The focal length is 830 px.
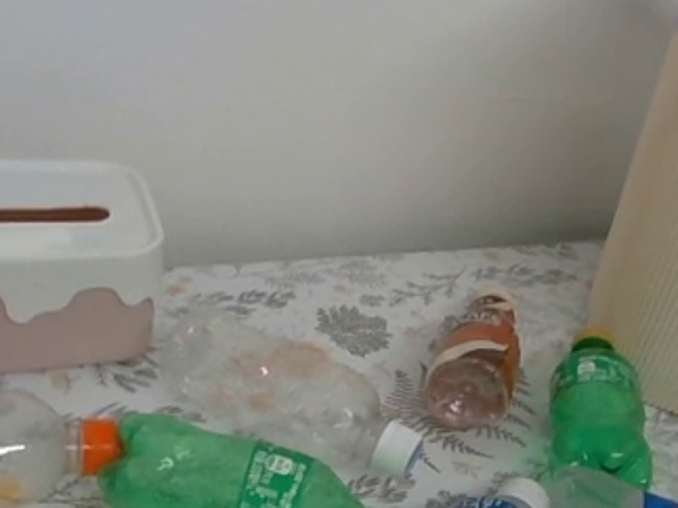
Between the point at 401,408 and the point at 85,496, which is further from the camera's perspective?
the point at 401,408

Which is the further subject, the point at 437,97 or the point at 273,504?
the point at 437,97

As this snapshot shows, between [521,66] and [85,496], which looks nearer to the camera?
[85,496]

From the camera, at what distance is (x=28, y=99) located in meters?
0.603

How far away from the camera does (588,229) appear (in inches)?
35.51

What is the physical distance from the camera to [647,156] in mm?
587

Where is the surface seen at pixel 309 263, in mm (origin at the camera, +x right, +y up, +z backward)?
(-24, -9, -700)

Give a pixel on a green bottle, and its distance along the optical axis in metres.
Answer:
[248,494], 0.399 metres

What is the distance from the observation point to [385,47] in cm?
69.3

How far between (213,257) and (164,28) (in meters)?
0.202

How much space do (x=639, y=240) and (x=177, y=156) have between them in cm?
35.8

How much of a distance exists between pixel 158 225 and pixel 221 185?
6.74 inches

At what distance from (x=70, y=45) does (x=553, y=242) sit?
1.731 feet

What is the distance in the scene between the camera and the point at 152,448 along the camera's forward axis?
42.2 centimetres

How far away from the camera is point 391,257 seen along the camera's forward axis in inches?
28.85

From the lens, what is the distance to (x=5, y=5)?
0.566 m

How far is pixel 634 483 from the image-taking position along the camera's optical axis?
47.2 centimetres

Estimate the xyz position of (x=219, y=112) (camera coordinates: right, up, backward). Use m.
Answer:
(-0.093, 0.109, -0.664)
